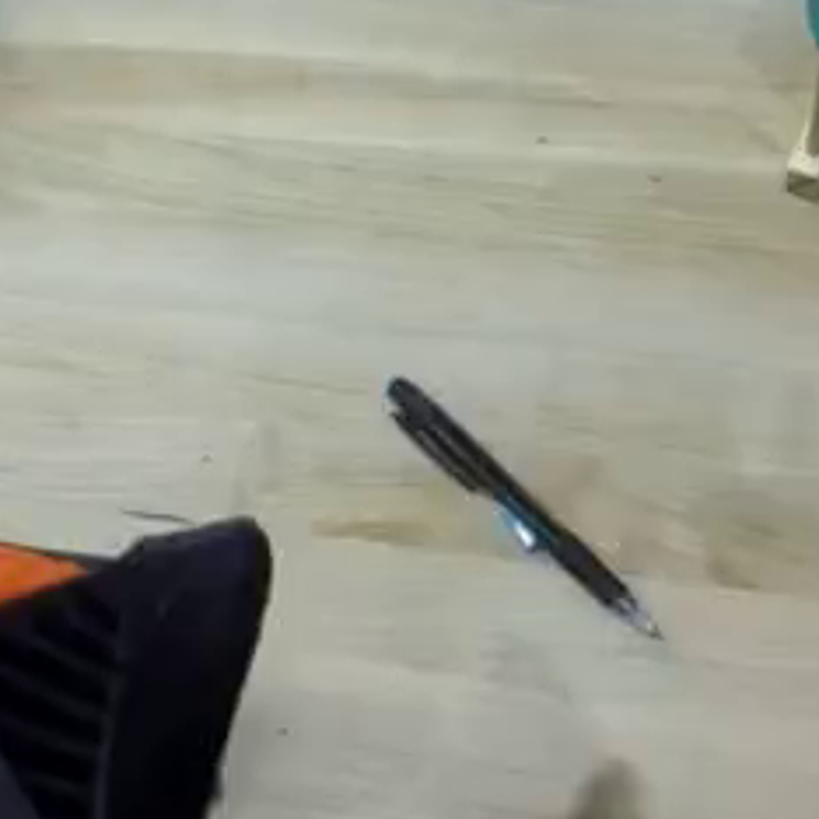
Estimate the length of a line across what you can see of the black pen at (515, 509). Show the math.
True size ~ 14.0 cm
Opposite edges: (389, 388), (647, 635)
Size in the image = sqrt((647 - 389)**2 + (635 - 388)**2) = 357 px
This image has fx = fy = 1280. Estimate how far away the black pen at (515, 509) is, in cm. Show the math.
Depth = focal length * true size / size in the image = 1280 * 14.0 / 357 = 50.2 cm
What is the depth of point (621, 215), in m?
0.539
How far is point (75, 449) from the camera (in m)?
0.518
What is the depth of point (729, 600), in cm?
46.7
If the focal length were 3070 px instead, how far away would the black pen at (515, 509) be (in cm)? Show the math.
Depth = focal length * true size / size in the image = 3070 * 14.0 / 357 = 120.4 cm
